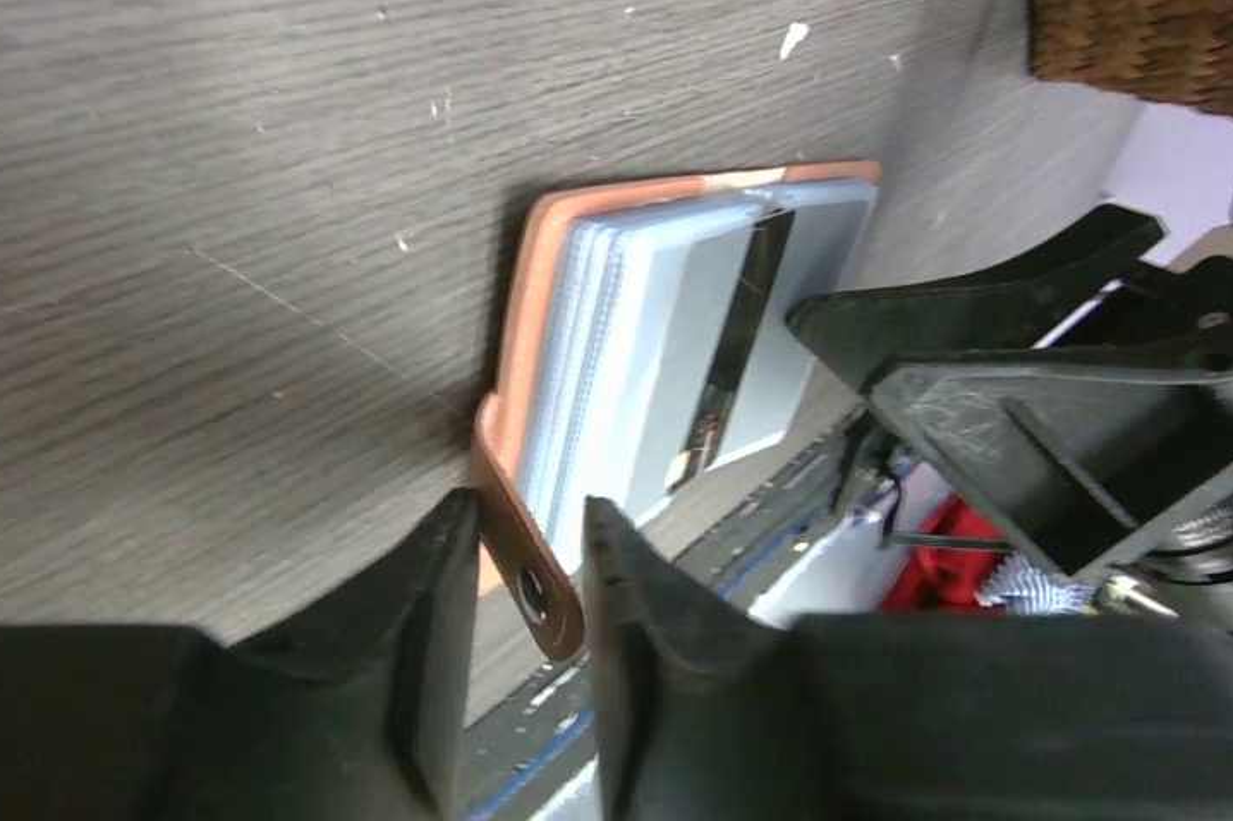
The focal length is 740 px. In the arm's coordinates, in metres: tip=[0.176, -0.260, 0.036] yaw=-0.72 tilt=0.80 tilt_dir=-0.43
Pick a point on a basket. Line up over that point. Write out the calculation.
Basket: pixel (1173, 48)
Where the gripper would land: (451, 447)
Offset right in the image ~ 0.273 m
Offset up in the image ~ 0.049 m
Image right, in the arm's axes = (cos(yaw), sin(yaw)) = (cos(-0.72), sin(-0.72)) = (0.752, -0.659)
Image up, in the arm's axes = (-sin(yaw), cos(yaw)) = (0.659, 0.752)
Move = offset right * image right + offset up * image up = 0.273 * (0.752, -0.659) + 0.049 * (0.659, 0.752) = (0.238, -0.143) m
Target = tip + move = (0.176, -0.260) + (0.238, -0.143) = (0.414, -0.403) m
Length of the move = sqrt(0.238**2 + (-0.143)**2) = 0.278 m
Lined up already (within 0.02 m)? 0.278 >= 0.02, so no
